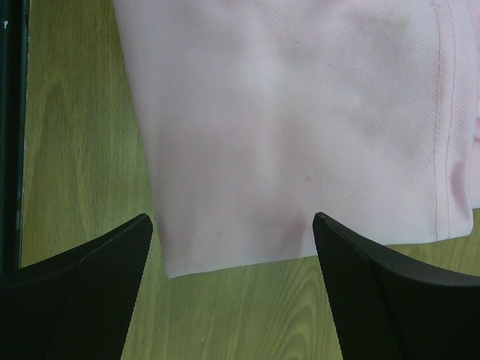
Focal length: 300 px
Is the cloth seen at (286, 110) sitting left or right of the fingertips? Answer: right
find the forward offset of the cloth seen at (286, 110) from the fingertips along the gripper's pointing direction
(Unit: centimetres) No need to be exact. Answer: 6
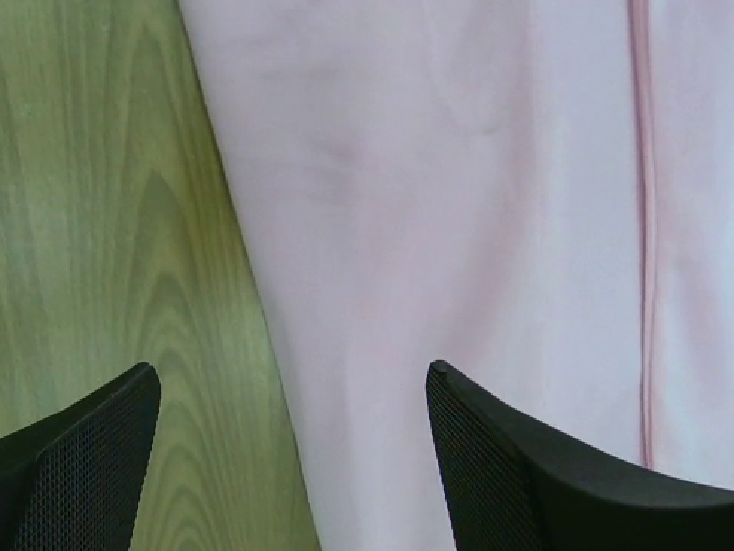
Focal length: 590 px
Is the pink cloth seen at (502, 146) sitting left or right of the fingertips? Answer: right
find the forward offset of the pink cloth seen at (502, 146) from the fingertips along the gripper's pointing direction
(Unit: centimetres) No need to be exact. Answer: 10
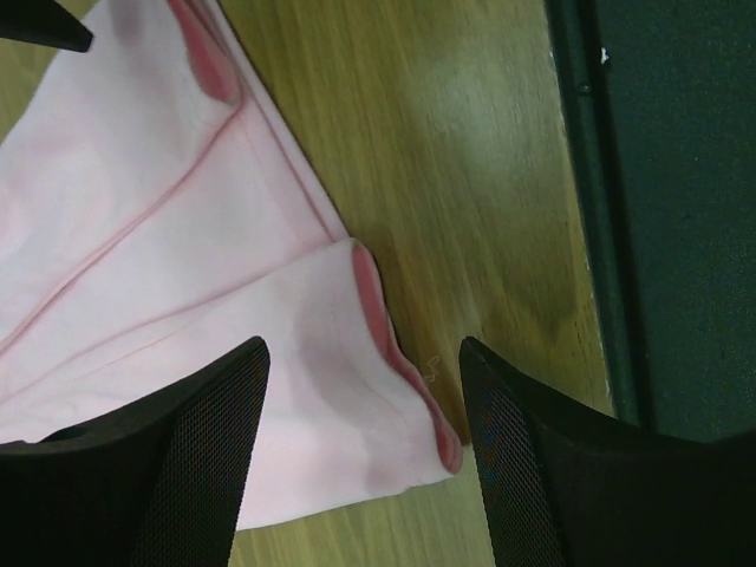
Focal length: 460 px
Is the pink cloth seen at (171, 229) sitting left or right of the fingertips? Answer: left
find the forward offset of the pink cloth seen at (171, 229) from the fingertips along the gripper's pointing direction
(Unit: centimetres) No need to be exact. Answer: 8
